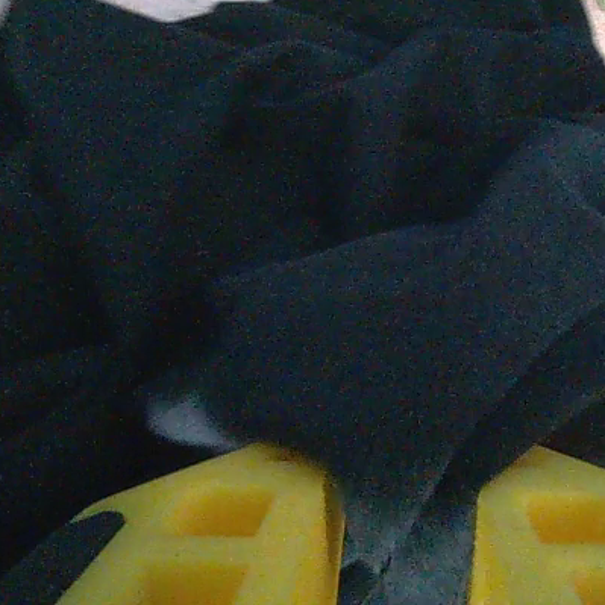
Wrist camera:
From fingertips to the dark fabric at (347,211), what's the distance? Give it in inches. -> 3.9
